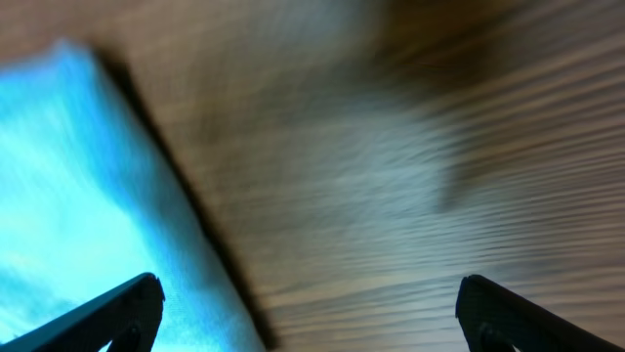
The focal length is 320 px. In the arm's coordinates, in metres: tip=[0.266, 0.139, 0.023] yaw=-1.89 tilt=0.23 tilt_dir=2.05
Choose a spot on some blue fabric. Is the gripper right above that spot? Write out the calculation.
Blue fabric: at (99, 220)
Going straight down, the gripper lands at: (323, 218)
Gap right in the image ≈ -0.095 m
Gap up in the image ≈ -0.009 m
Image right, in the arm's axes = (cos(yaw), sin(yaw)) = (cos(-1.89), sin(-1.89)) = (-0.314, -0.949)
Image up, in the arm's axes = (-sin(yaw), cos(yaw)) = (0.949, -0.314)
Move = gap right × image right + gap up × image up = -0.095 × (-0.314, -0.949) + (-0.009) × (0.949, -0.314) = (0.021, 0.093) m
New position = tip + move = (0.266, 0.139) + (0.021, 0.093) = (0.287, 0.232) m
Distance to move = √(0.021² + 0.093²) = 0.095 m
Lined up (within 0.02 m)? 0.095 ≥ 0.02, so no
